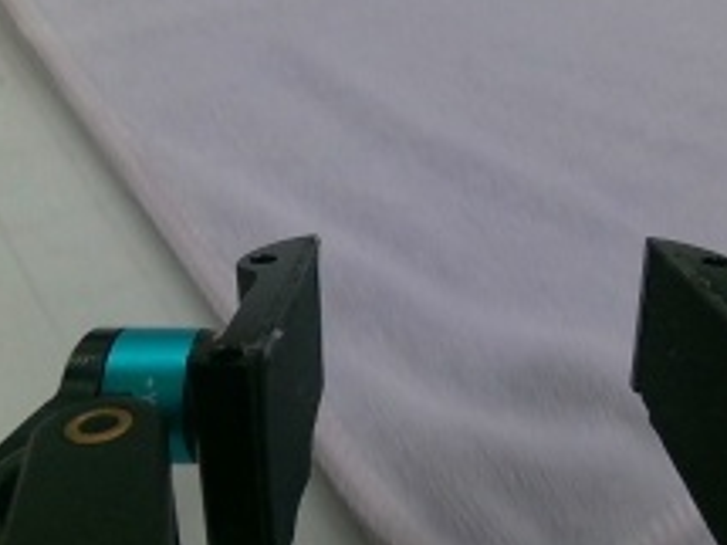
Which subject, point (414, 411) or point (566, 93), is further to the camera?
point (566, 93)

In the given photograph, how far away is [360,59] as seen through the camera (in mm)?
215

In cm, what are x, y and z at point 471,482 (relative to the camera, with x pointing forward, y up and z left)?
(13.3, -3.8, -2.0)

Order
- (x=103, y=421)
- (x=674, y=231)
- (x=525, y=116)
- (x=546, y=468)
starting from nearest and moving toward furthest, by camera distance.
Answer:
(x=103, y=421), (x=546, y=468), (x=674, y=231), (x=525, y=116)

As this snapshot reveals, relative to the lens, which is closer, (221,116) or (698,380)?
(698,380)

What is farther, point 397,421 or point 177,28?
point 177,28

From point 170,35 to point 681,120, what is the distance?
6.04 inches

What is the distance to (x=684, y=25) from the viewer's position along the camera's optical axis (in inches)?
10.07

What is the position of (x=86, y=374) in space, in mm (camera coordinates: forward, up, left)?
(79, -11, 29)

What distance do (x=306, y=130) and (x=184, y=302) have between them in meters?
0.062

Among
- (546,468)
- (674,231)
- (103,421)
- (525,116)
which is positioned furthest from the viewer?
(525,116)

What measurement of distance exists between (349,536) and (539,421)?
4.3 centimetres

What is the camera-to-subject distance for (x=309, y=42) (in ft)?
0.714

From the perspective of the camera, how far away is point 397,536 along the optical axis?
126 millimetres

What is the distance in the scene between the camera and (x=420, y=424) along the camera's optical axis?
140mm

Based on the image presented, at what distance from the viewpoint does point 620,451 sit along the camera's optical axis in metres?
0.140

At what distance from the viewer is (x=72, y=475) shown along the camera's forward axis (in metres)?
0.063

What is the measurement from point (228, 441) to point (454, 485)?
0.070 metres

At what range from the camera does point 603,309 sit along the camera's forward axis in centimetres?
16.3

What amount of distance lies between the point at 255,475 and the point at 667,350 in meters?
0.055

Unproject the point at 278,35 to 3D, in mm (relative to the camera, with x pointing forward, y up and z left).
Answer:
(217, 70, 25)

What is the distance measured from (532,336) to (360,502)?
53mm

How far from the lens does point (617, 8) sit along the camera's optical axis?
10.09 inches
